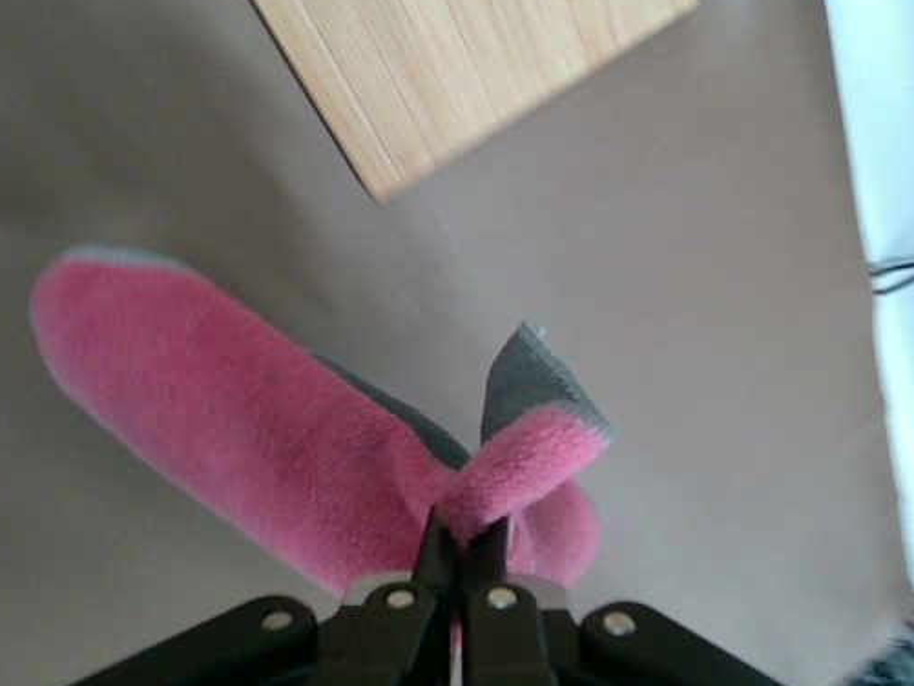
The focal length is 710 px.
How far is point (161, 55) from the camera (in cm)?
33.5
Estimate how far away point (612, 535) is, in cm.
65.7
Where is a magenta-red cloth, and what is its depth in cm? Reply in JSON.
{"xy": [197, 384], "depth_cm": 18.5}
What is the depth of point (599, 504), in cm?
63.0
